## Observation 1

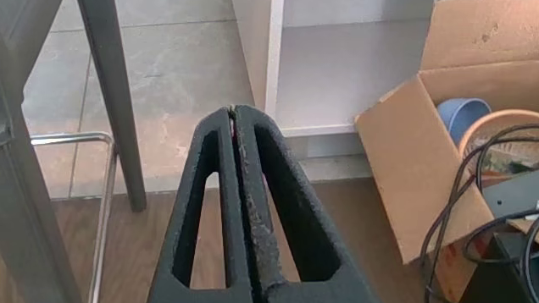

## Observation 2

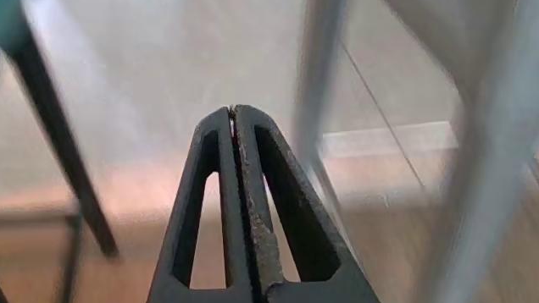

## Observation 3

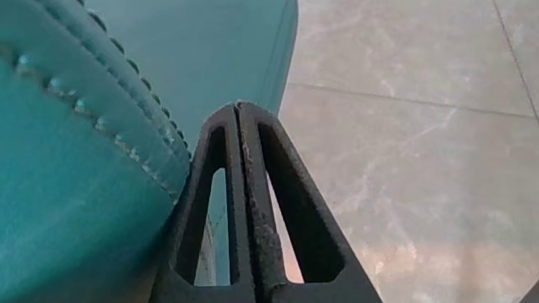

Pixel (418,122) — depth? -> About 122.7 cm
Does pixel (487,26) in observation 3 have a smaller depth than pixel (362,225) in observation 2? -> No
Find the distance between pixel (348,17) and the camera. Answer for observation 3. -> About 150.1 cm
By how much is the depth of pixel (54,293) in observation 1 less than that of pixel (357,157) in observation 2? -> 75.6 cm
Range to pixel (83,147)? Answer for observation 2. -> About 112.4 cm
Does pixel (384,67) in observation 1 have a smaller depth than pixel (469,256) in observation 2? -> No
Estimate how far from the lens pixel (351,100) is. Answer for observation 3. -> About 125.3 cm
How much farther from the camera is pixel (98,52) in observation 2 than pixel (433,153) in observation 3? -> 25.1 cm
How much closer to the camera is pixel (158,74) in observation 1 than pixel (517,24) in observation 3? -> 30.7 cm
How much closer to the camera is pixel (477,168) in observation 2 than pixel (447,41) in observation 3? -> 106.1 cm
